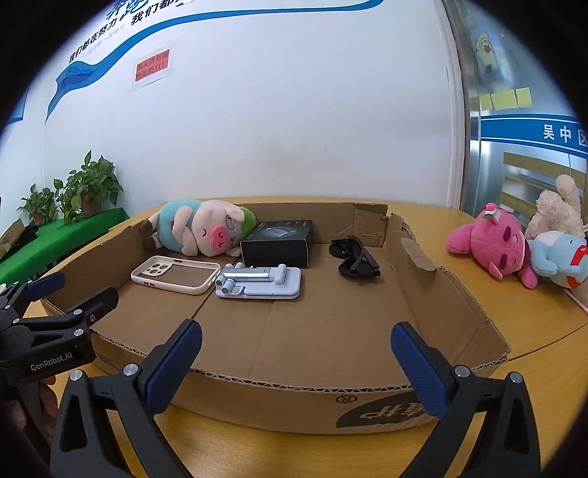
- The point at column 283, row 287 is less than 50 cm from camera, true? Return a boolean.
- true
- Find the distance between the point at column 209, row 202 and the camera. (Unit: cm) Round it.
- approx. 36 cm
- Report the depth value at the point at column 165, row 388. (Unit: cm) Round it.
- approx. 6 cm
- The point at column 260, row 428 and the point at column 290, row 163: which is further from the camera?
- the point at column 290, row 163
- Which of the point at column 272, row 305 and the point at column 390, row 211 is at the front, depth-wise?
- the point at column 272, row 305
